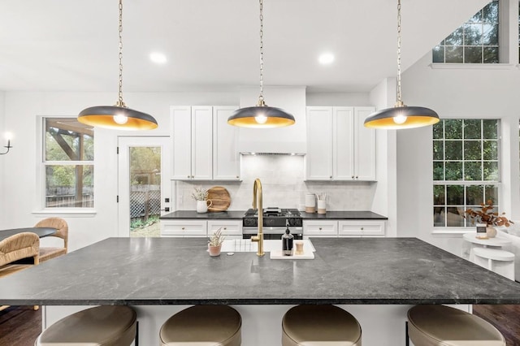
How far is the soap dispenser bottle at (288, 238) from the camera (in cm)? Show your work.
Opposite edges: (287, 219), (287, 256)
Physical size ~ 24.3 cm
Size in the image = 256 - 219 = 37 px
Focal length ~ 250 px
Depth = focal length * physical size / size in the image = 250 * 24.3 / 37 = 164.2 cm
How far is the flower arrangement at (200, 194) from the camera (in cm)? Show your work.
Opposite edges: (191, 193), (208, 193)
Physical size ~ 25.2 cm
Size in the image = 208 - 191 = 17 px
Depth = focal length * physical size / size in the image = 250 * 25.2 / 17 = 370.6 cm
